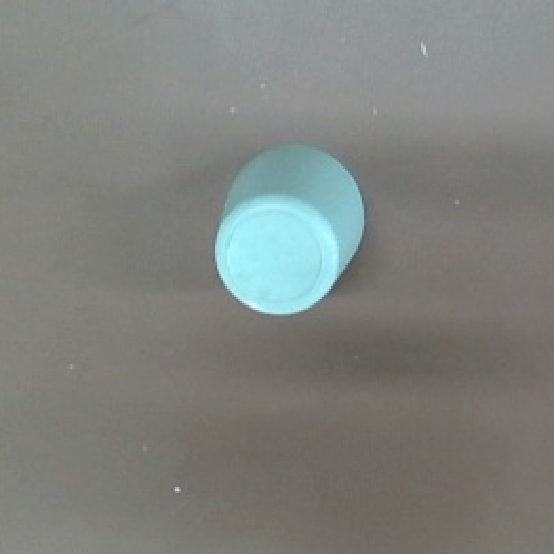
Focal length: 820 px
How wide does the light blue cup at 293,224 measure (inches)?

2.4

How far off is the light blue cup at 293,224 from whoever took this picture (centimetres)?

35.8

